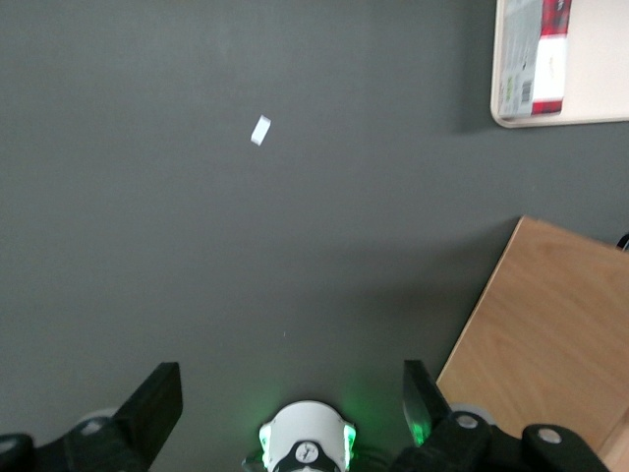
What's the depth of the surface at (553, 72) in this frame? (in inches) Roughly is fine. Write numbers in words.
nineteen inches

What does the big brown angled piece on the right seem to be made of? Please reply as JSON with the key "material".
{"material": "wood"}

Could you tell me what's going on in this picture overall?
A mostly bare grey surface is seen from above, with a small white scrap on it and a pale tray holding a red and white package in the top right corner. A brown board-like piece sits at the lower right, and black gripper fingers flank a white rounded device with glowing green lights at the bottom.

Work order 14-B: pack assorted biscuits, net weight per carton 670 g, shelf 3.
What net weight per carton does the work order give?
The work order gives a net weight of 670 g per carton.

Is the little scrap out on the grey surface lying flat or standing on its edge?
Lying flat

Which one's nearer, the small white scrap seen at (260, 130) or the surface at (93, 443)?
the surface at (93, 443)

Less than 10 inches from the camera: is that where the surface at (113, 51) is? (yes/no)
no

